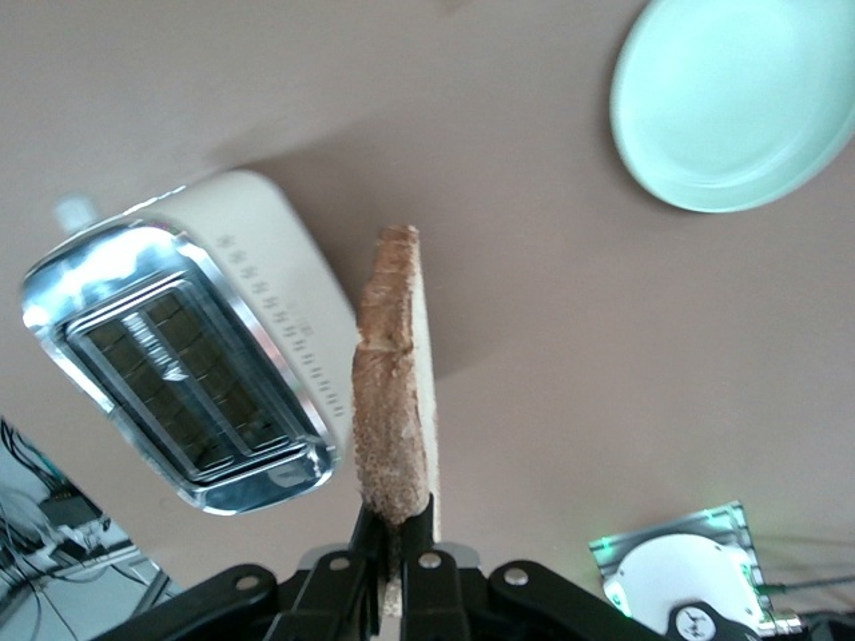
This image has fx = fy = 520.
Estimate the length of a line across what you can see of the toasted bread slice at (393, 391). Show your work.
Real size ≈ 8.9 cm
Opposite edges: (387, 229), (398, 525)
Size in the image = sqrt((398 - 387)^2 + (525 - 229)^2) = 296 px
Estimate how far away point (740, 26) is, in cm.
40.7
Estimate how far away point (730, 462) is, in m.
0.615
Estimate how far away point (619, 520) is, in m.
0.667
